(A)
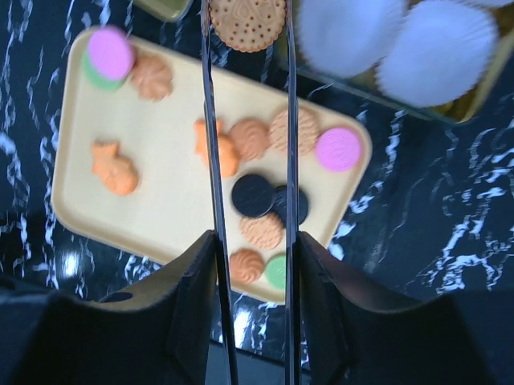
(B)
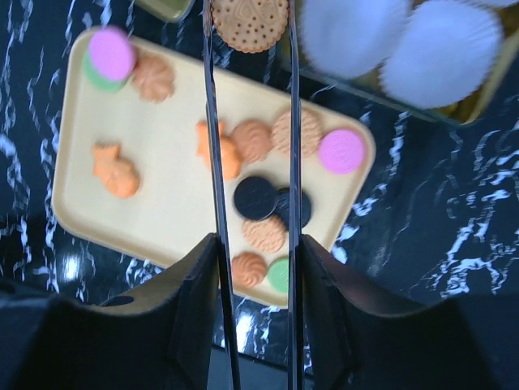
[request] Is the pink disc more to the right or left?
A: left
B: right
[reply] B
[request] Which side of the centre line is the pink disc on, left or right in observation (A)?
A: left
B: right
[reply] B
